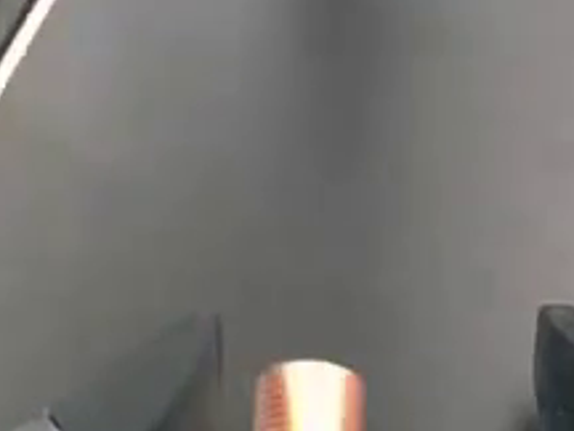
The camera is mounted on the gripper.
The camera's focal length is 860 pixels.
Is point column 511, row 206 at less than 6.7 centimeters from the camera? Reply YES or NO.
NO
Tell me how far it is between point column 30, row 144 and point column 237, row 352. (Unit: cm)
About 6.2 centimeters
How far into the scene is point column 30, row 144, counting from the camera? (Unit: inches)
About 6.4 inches
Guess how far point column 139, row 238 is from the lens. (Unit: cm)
About 14.8 centimeters
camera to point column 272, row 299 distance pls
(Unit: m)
About 0.138 meters
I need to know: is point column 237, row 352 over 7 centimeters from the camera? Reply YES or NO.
YES
